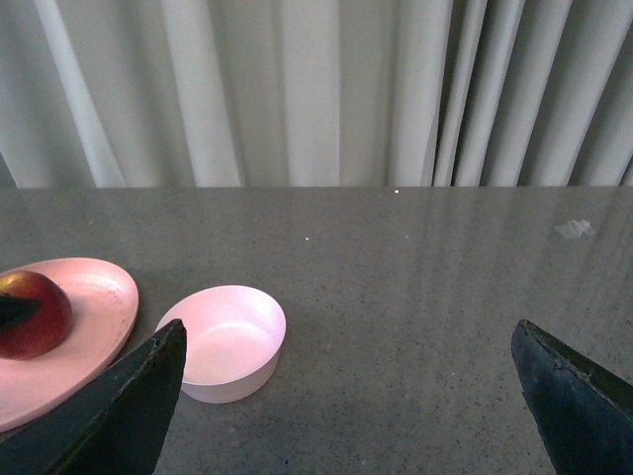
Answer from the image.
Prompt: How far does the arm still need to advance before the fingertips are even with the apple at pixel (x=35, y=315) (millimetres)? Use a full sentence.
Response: The remaining forward travel before the fingers are even with the apple at pixel (x=35, y=315) is 209 millimetres.

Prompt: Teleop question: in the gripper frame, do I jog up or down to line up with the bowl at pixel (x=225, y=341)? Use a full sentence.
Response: In the end effector's frame, pointing straight at the bowl at pixel (x=225, y=341) requires the gripper to move down.

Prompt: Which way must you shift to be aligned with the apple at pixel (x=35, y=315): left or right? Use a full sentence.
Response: Horizontally, the apple at pixel (x=35, y=315) is offset from the gripper to the left.

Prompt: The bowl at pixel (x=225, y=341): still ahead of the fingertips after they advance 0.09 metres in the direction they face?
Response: Yes.

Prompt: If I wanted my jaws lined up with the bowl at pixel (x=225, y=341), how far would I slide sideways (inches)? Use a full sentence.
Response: The horizontal offset in the image from the tool tip to the bowl at pixel (x=225, y=341) is 4.1 inches left.

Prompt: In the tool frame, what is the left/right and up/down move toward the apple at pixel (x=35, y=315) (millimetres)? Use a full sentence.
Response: The alignment correction needed for the apple at pixel (x=35, y=315) in the tool frame is 277 millimetres left and 176 millimetres down.

